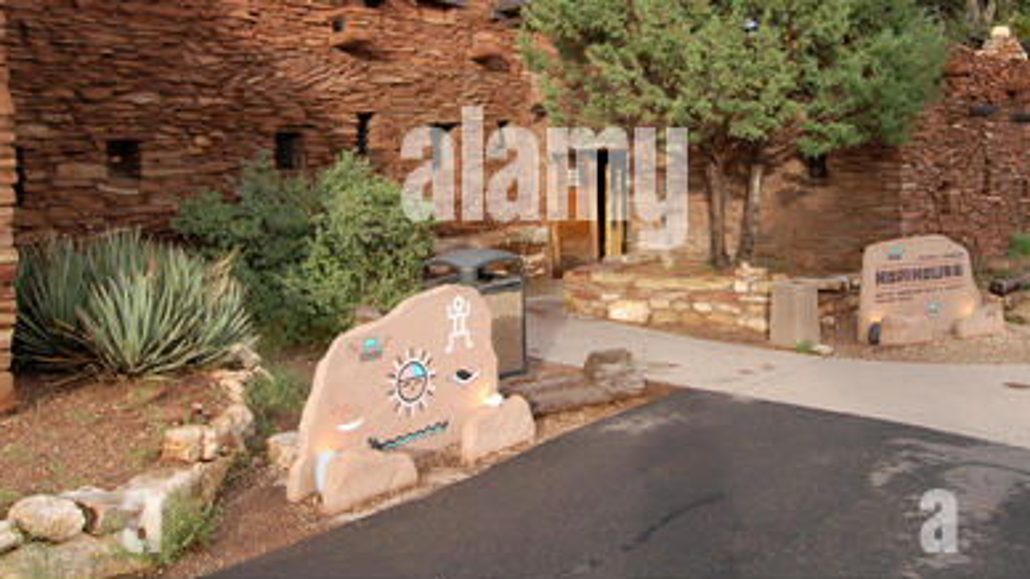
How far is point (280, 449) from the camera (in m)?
5.410
